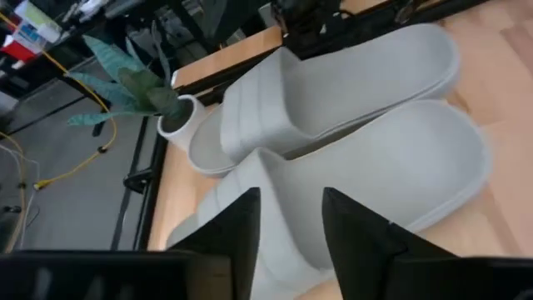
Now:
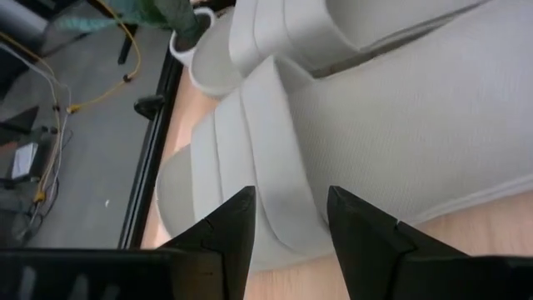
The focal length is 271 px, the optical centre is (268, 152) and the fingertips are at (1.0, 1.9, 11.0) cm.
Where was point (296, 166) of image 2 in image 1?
[280, 227]
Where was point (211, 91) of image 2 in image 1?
[207, 171]
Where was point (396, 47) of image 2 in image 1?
[339, 137]
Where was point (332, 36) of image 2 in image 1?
[294, 133]
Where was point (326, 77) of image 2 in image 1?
[295, 159]
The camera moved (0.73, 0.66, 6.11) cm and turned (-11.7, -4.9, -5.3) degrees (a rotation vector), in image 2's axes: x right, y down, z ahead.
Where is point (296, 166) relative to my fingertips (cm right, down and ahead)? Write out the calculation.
Match in image 1: (280, 227)
Lens distortion: small
With the camera's turn undone = (280, 227) rotated by (11.7, 4.9, 5.3) degrees = (298, 172)
Shift in y = 172 - 166 = 6 px, too small to triangulate
Estimated depth ≈ 11.9 cm
Right of the camera = (x - centre x) · depth / focal length = (296 - 268) · 11.9 / 271 = 1.2 cm
Down from the camera = (y - centre y) · depth / focal length = (166 - 152) · 11.9 / 271 = 0.6 cm
From the fingertips = (right, down, depth) - fingertips = (1.2, 0.6, 11.9) - (1.0, 1.9, 11.0) = (0.2, -1.3, 0.9) cm
Is that point where the fingertips would close? maybe
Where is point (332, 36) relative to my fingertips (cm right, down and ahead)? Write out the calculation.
Match in image 1: (294, 133)
Lens distortion: small
With the camera's turn undone = (294, 133) rotated by (11.7, 4.9, 5.3) degrees = (323, 79)
Shift in y = 79 - 36 = 43 px
Pixels from centre = 79 - 152 = -73 px
Depth = (focal length · move down - pixels from centre · move ahead) / shift = (271 · 0.66 - (-73) · 6.11) / 43 = (178.86 - (-446.03)) / 43 = 624.89 / 43 = 14.5 cm
Right of the camera = (x - centre x) · depth / focal length = (332 - 268) · 14.5 / 271 = 3.4 cm
Down from the camera = (y - centre y) · depth / focal length = (36 - 152) · 14.5 / 271 = -6.2 cm
From the fingertips = (right, down, depth) - fingertips = (3.4, -6.2, 14.5) - (1.0, 1.9, 11.0) = (2.4, -8.1, 3.5) cm
Is that point where the fingertips would close? no
